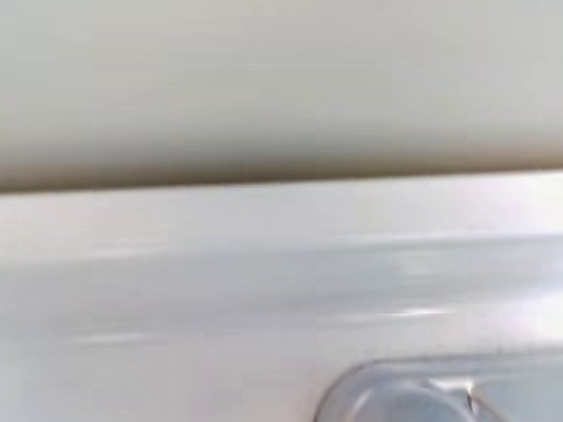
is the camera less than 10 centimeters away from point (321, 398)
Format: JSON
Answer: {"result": false}
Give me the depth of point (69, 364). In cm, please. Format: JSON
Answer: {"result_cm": 23.3}
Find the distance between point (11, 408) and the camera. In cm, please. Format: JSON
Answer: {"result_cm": 22.8}
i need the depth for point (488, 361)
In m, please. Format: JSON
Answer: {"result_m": 0.246}
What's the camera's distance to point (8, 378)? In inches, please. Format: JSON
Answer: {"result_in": 9.1}
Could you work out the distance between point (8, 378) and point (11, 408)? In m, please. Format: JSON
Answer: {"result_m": 0.010}
